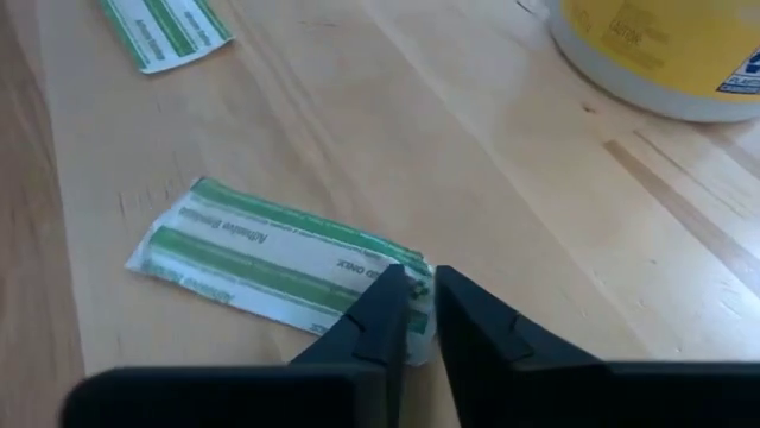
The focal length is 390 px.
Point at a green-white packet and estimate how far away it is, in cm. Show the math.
Position in the image: (278, 262)
Opposite edges: (274, 318), (310, 214)
Size in pixels = sqrt((310 - 274)**2 + (318 - 214)**2) = 110 px
Actual size ~ 3.3 cm
Depth = focal length * actual size / size in pixels = 390 * 3.3 / 110 = 11.7 cm
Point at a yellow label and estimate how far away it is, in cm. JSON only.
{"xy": [684, 42], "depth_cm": 13.2}
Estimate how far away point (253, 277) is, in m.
0.11
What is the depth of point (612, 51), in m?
0.15
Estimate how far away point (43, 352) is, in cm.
9.9
